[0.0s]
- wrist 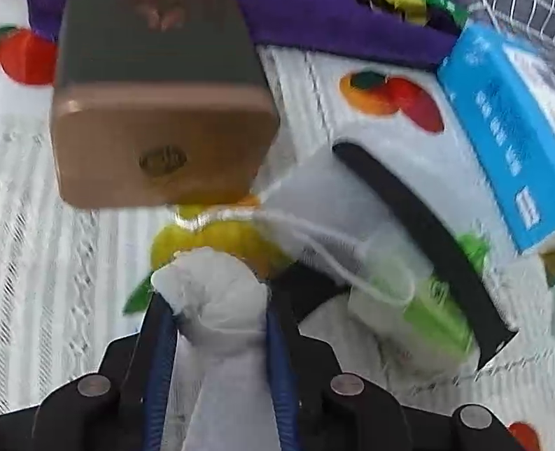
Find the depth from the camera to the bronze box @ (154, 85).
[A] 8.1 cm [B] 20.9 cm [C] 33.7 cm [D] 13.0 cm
[D] 13.0 cm
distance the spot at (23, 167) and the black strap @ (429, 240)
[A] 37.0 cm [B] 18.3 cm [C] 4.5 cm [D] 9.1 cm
[B] 18.3 cm
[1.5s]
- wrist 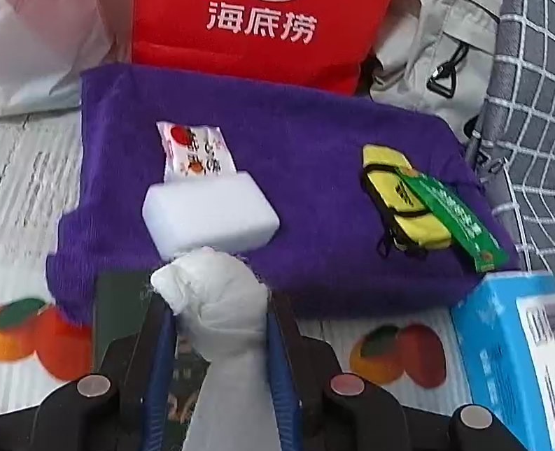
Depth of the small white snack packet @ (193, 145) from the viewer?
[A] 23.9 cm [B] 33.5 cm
[B] 33.5 cm
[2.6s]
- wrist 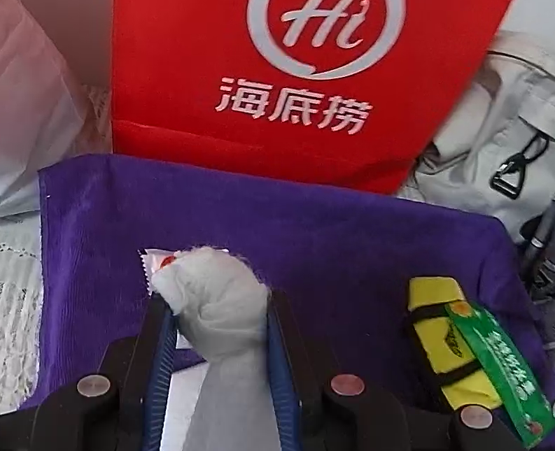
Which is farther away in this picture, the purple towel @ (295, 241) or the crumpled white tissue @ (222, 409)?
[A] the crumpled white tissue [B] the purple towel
[B] the purple towel
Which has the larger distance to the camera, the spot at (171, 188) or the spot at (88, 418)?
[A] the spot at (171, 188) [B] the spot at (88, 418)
[A] the spot at (171, 188)
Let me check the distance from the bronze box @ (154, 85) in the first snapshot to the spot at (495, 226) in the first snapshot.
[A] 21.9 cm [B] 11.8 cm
[A] 21.9 cm
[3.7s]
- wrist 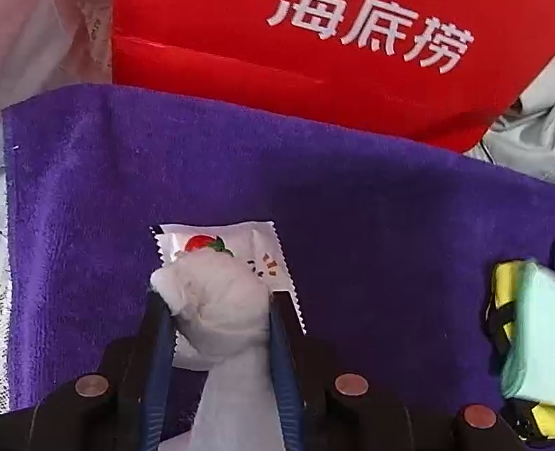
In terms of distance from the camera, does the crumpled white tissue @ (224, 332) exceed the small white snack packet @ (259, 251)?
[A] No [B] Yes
[A] No
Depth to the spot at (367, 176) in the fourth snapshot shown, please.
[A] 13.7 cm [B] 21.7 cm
[B] 21.7 cm
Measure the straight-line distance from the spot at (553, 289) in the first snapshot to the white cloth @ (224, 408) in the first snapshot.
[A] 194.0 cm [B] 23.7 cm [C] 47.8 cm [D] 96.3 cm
[B] 23.7 cm
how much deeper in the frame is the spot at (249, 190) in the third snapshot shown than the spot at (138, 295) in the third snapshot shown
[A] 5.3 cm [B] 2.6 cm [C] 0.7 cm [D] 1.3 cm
[A] 5.3 cm
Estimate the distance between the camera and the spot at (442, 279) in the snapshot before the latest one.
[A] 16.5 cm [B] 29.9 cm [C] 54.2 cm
[B] 29.9 cm
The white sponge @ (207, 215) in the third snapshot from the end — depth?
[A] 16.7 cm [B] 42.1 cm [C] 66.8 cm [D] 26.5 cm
[D] 26.5 cm
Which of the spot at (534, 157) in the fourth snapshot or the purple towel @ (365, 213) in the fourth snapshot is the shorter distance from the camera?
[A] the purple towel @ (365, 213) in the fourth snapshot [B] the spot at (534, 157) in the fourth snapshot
[A] the purple towel @ (365, 213) in the fourth snapshot
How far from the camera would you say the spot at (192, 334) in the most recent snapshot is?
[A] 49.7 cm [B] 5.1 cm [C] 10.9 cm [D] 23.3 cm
[C] 10.9 cm
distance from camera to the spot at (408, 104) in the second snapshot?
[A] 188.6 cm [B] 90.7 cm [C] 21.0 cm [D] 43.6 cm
[D] 43.6 cm
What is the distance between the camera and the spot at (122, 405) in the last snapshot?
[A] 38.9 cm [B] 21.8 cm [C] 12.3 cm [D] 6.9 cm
[D] 6.9 cm
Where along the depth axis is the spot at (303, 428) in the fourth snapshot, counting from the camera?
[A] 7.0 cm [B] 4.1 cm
[A] 7.0 cm
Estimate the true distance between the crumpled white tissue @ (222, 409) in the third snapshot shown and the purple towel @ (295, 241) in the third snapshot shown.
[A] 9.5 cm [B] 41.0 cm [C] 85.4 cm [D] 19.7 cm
[D] 19.7 cm
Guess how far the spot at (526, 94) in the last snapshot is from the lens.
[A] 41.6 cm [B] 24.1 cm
[B] 24.1 cm
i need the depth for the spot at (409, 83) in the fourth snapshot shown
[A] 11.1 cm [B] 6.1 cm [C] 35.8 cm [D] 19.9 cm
[D] 19.9 cm
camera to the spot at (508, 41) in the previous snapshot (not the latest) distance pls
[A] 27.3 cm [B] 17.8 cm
[A] 27.3 cm
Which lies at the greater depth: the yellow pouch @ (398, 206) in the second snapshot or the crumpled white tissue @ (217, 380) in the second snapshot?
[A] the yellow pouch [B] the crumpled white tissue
[A] the yellow pouch
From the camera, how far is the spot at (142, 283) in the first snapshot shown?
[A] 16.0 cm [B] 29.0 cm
[A] 16.0 cm
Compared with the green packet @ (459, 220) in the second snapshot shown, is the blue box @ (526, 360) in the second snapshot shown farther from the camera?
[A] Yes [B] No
[B] No
